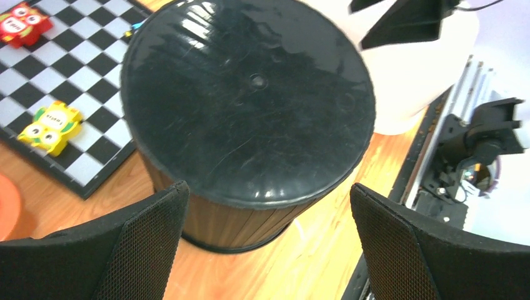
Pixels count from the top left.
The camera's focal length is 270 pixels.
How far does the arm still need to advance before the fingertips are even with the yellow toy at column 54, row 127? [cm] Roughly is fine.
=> 18 cm.
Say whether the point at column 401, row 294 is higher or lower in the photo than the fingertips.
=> Lower.
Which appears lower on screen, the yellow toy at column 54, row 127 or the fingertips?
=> The fingertips.
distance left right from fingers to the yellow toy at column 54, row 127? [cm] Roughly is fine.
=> 30 cm to the left.
